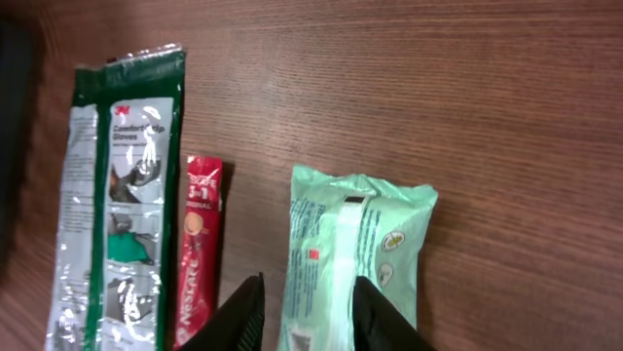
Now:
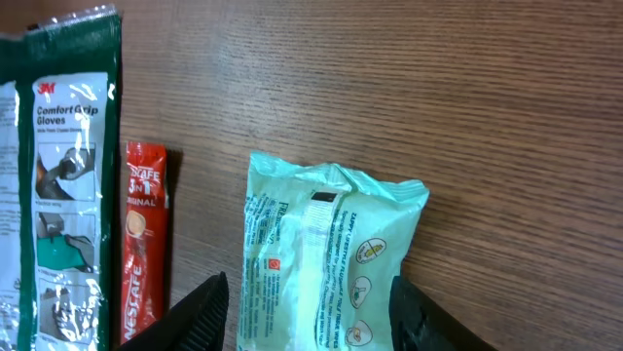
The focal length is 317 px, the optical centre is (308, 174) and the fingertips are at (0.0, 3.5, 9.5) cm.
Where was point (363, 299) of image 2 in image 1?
[387, 281]
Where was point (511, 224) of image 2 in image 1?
[513, 226]
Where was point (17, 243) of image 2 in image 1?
[88, 239]
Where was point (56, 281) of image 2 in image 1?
[123, 272]
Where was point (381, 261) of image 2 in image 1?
[401, 251]
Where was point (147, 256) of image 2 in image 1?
[202, 251]
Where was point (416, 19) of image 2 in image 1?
[432, 58]
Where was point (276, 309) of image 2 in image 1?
[315, 293]
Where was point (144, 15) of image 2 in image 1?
[205, 51]
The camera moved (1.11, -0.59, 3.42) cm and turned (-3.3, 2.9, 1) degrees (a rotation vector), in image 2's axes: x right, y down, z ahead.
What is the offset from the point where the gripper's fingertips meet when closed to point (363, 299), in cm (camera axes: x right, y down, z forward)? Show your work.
Same point in image 1: (387, 281)
Lens distortion: small
With the camera's turn undone = (387, 281) rotated by (3.3, -2.9, -1) degrees = (371, 259)
Shift in y = 259 − 299 = -40 px
Pixels from centre = 259 − 174 = 85 px
Depth = (focal length × move down − pixels from centre × move ahead) ÷ shift = (317 × (-0.59) − 85 × 3.42) ÷ (-40) = (-187.03 − 290.7) ÷ (-40) = -477.73 ÷ (-40) = 11.9 cm
Right of the camera = (x − centre x) × depth ÷ focal length = (363 − 308) × 11.9 ÷ 317 = 2.1 cm
Down from the camera = (y − centre y) × depth ÷ focal length = (299 − 174) × 11.9 ÷ 317 = 4.7 cm
From the fingertips = (right, down, depth) − fingertips = (2.1, 4.7, 11.9) − (0.0, 3.5, 9.5) = (2.1, 1.2, 2.4) cm
Would the fingertips close on that exact spot? no
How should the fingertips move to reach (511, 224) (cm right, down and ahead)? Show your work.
Same point in image 1: (513, 226)
Lens distortion: small
With the camera's turn undone = (513, 226) rotated by (3.3, -2.9, -1) degrees = (490, 203)
Shift in x = 490 − 511 = -21 px
Pixels from centre = 490 − 308 = 182 px
Depth = (focal length × move right − pixels from centre × move ahead) ÷ shift = (317 × 1.11 − 182 × 3.42) ÷ (-21) = (351.87 − 622.44) ÷ (-21) = -270.57 ÷ (-21) = 12.9 cm
Right of the camera ≈ 8.4 cm
Down from the camera ≈ 2.1 cm
From the fingertips = (right, down, depth) − fingertips = (8.4, 2.1, 12.9) − (0.0, 3.5, 9.5) = (8.4, -1.4, 3.4) cm
Would the fingertips close on that exact spot? no
